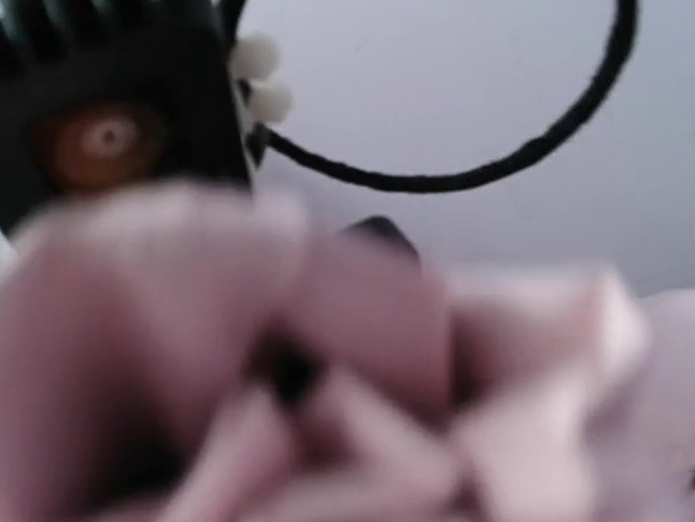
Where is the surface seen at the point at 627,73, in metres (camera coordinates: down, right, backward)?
(-0.170, 0.254, -0.640)

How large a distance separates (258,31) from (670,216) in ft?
1.383

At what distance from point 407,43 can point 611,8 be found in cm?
18.6

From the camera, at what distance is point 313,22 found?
624mm

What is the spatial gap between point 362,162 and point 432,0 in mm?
155

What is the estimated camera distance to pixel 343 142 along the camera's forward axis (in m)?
0.657

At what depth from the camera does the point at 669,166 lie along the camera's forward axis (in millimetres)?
666

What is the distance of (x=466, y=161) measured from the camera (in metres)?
0.661

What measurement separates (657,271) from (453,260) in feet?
0.672

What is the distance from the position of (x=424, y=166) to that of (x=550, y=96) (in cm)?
12.9

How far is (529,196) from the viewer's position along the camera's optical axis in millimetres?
672

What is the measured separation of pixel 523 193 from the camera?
0.671m

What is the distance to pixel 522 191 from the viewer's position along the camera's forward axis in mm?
670

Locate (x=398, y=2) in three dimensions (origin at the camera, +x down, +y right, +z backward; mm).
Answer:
(-222, 44, -619)

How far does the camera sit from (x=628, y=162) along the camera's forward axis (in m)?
0.664

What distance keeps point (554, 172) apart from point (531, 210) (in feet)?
0.134

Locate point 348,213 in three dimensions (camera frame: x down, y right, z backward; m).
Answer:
(-0.043, 0.001, -0.675)

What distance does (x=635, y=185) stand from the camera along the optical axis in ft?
2.200
